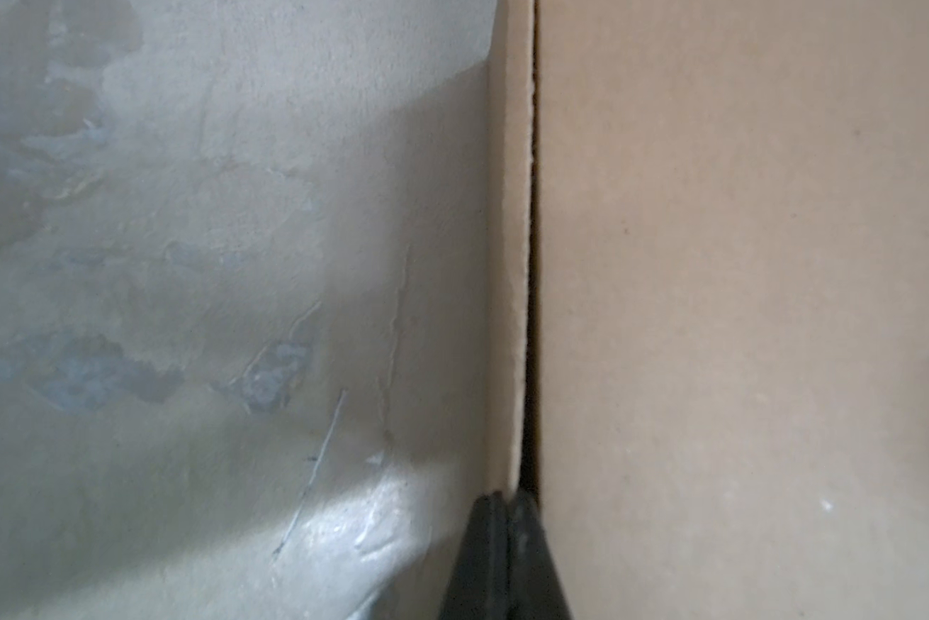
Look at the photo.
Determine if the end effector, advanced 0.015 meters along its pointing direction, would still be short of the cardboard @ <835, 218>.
yes
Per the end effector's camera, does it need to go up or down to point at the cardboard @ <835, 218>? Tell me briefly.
The answer is up.
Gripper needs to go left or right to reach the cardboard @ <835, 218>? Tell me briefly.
Right, I think.
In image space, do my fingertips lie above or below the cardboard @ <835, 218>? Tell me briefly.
The fingertips appear below the cardboard @ <835, 218> in the picture.
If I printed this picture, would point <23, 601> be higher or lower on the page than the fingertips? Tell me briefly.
Point <23, 601> is lower in the picture.
